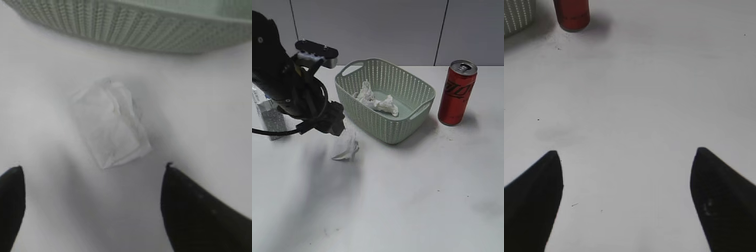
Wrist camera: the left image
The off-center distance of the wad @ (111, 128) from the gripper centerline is 0.6 inches to the right.
